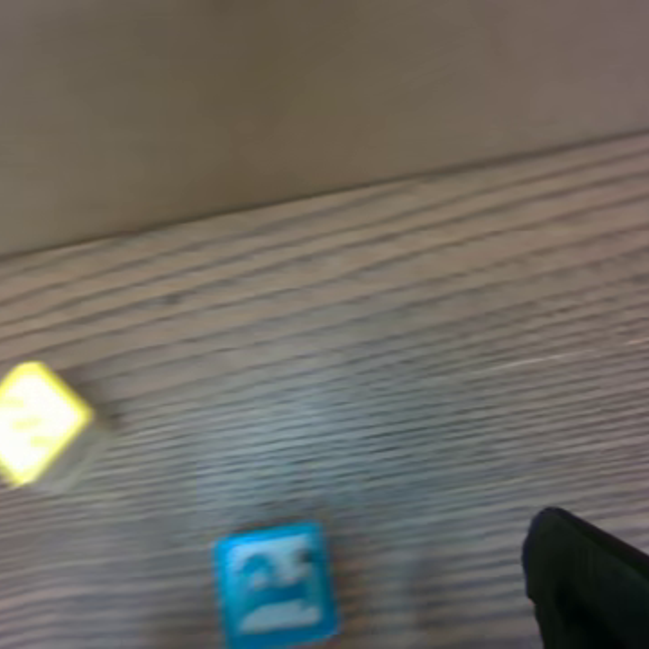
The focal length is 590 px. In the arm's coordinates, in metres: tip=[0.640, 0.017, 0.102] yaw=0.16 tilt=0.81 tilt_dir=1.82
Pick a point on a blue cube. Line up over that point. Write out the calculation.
Blue cube: pixel (273, 565)
Where the gripper would land: (271, 543)
Error right in the image ≈ 0.000 m
Error up in the image ≈ -0.005 m
Image right, in the arm's axes = (cos(yaw), sin(yaw)) = (cos(0.16), sin(0.16)) = (0.987, 0.159)
Image up, in the arm's axes = (-sin(yaw), cos(yaw)) = (-0.159, 0.987)
Move = error right × image right + error up × image up = 0.000 × (0.987, 0.159) + (-0.005) × (-0.159, 0.987) = (0.001, -0.005) m
New position = tip + move = (0.640, 0.017) + (0.001, -0.005) = (0.641, 0.012) m
Distance to move = √(0.001² + (-0.005)²) = 0.005 m
Lined up before moving (within 0.02 m)? 0.005 < 0.02, so yes
